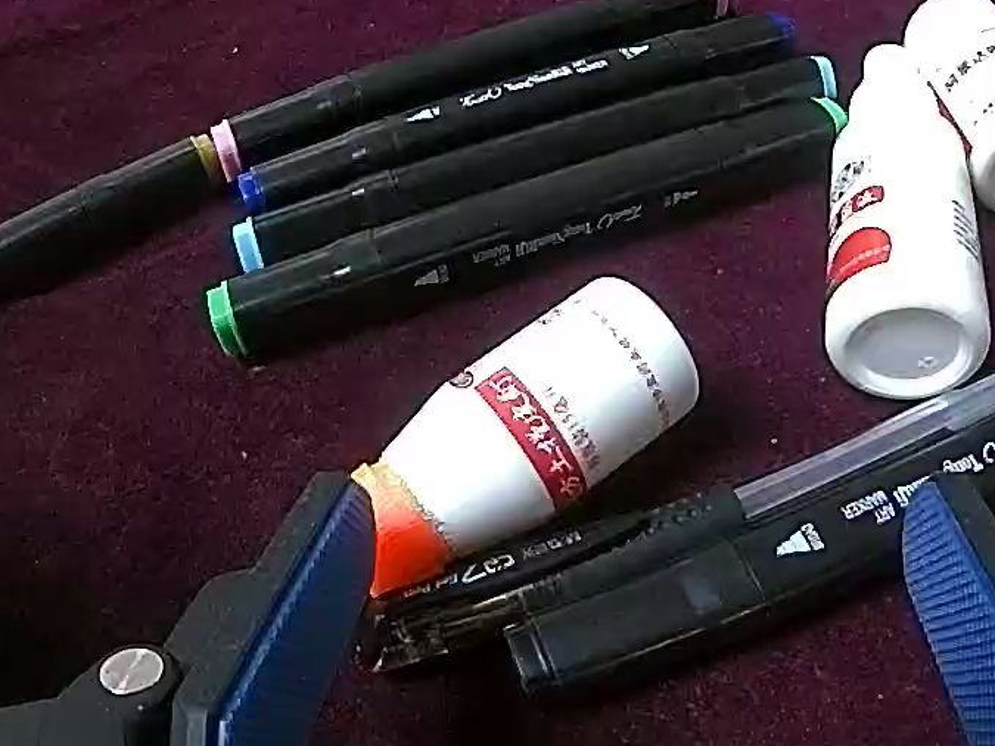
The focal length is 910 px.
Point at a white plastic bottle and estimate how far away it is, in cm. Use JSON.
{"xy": [905, 328], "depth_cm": 14.8}
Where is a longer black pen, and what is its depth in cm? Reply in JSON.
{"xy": [120, 208], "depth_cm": 18.7}
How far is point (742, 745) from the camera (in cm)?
11.9
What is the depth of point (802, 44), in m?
0.248
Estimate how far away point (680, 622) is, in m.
0.121
